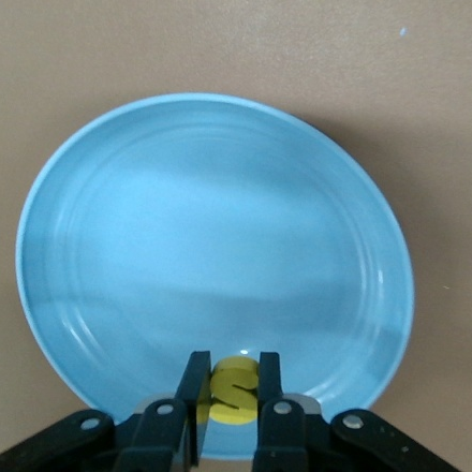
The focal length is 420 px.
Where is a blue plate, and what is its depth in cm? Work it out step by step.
Location: (197, 220)
Edge pixels: (16, 257), (408, 255)
Span in the image = √((408 - 16)² + (257 - 255)²) = 392 px
Real span ≈ 18.9 cm
Distance from the camera = focal length · real span / span in the image = 420 · 18.9 / 392 = 20.2 cm
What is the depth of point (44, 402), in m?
0.268
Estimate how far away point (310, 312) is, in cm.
22.0
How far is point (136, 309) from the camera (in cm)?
23.0
